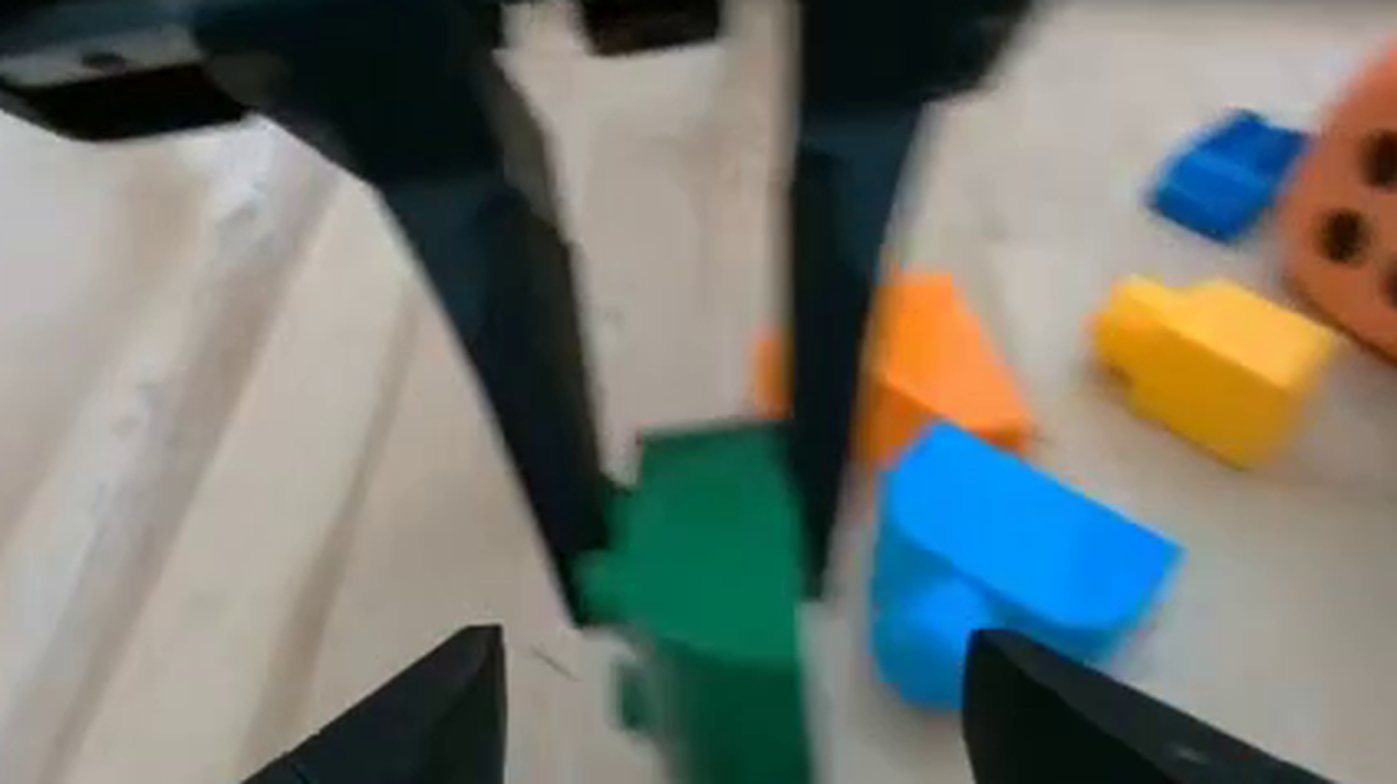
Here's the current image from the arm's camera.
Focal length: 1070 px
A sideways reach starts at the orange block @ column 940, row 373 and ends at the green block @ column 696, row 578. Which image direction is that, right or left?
left

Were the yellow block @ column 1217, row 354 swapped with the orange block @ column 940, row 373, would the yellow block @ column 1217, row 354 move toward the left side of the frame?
yes

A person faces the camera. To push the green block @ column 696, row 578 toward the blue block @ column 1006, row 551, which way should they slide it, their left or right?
left

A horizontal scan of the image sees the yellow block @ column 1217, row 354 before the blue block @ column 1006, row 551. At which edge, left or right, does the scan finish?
left

